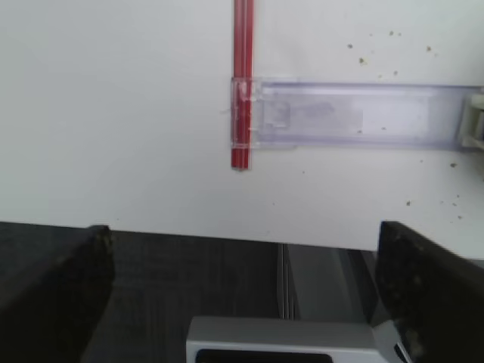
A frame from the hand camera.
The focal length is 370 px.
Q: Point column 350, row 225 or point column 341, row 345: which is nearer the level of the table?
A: point column 350, row 225
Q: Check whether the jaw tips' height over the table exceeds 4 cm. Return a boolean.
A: true
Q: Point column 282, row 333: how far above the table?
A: 1.6 cm
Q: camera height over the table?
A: 20.8 cm
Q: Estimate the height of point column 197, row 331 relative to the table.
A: 1.7 cm
